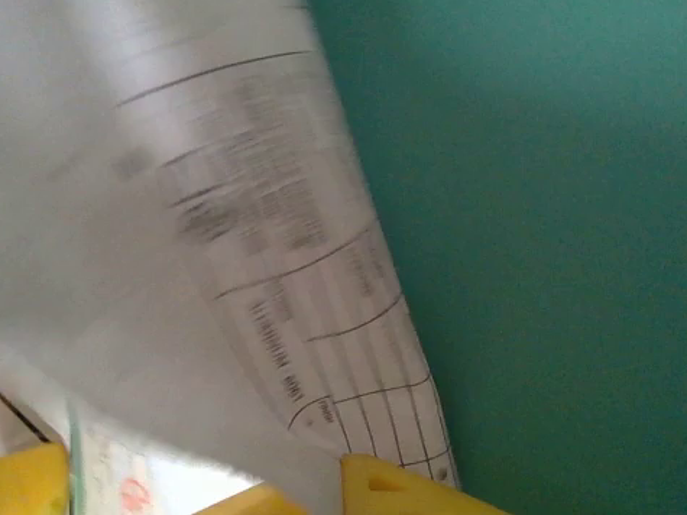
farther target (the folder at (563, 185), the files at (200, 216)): The files
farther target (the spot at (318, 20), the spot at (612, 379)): The spot at (318, 20)
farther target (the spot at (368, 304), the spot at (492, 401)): The spot at (368, 304)
